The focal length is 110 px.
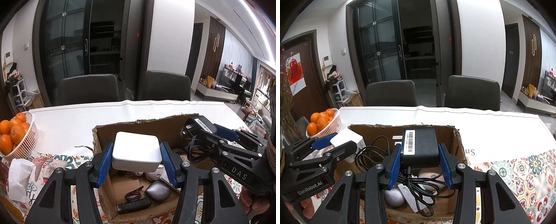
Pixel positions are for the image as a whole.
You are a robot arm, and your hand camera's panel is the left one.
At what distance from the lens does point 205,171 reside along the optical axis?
6.6 cm

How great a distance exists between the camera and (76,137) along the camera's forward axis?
0.323m

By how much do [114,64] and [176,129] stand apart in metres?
3.056

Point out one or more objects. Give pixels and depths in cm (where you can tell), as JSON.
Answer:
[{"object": "white square box", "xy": [136, 151], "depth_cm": 10.7}, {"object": "white table", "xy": [86, 117], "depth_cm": 41.0}, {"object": "crumpled tissue", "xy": [19, 177]}, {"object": "grey mouse", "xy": [157, 191], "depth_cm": 18.5}, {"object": "open cardboard box", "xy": [138, 125], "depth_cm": 18.9}]

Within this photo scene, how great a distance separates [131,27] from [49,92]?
1.526 m

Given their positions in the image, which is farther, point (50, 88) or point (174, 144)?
point (50, 88)

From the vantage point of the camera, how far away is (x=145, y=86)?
27.06 inches

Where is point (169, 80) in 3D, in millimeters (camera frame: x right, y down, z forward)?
(232, -255, 692)

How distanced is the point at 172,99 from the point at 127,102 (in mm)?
374

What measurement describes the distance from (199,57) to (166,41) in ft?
5.924

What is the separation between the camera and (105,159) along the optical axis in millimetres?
85

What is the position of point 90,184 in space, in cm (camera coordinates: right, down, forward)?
(-3.3, 5.0, 6.1)

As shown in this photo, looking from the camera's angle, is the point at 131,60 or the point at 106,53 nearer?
the point at 131,60

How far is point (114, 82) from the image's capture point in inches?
20.86

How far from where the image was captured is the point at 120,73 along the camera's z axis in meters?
1.451

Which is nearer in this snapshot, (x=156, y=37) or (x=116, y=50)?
(x=156, y=37)

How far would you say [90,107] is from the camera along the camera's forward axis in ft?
1.533

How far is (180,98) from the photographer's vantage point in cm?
73.1
